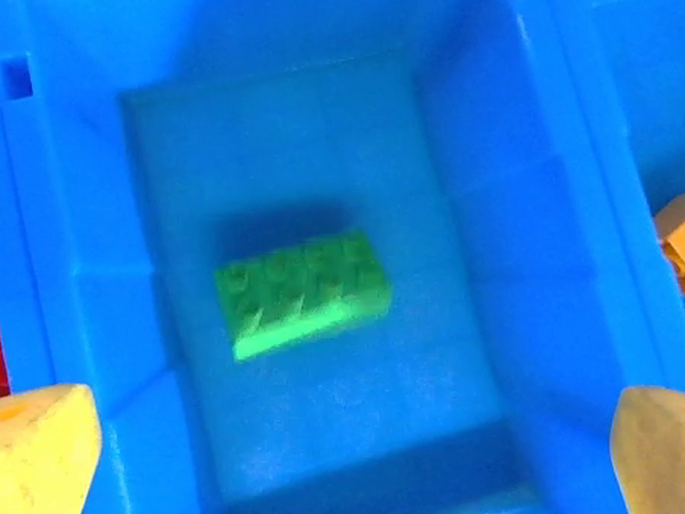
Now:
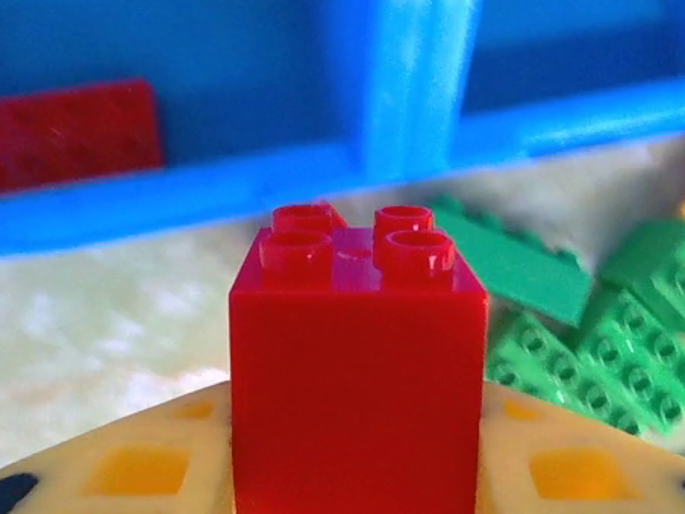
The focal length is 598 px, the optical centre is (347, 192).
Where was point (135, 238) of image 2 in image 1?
out of view
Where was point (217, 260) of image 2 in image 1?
out of view
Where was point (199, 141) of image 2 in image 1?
out of view
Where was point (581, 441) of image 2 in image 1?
on the gripper
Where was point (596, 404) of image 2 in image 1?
out of view
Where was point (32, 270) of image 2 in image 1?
out of view
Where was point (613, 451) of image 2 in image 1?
on the gripper
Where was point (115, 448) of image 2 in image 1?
on the gripper
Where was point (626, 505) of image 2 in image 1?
on the gripper
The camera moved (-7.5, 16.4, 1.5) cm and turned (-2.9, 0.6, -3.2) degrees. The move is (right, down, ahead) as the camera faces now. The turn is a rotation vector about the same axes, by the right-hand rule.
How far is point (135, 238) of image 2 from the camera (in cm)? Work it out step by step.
Same point in image 1: out of view, so can't triangulate
Depth ≈ 22.1 cm
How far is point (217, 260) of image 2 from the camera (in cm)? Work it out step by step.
Same point in image 1: out of view, so can't triangulate
Depth ≈ 22.4 cm
